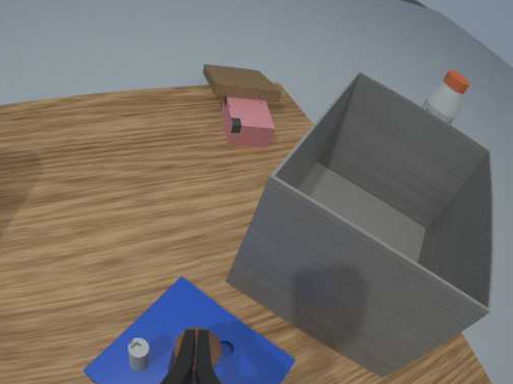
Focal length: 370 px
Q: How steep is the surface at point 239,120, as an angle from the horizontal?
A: ~1 deg
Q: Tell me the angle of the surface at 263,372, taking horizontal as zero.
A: ~0 deg
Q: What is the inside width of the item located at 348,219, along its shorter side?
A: ~12.9 centimeters
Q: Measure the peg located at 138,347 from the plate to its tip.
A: ~3.2 centimeters
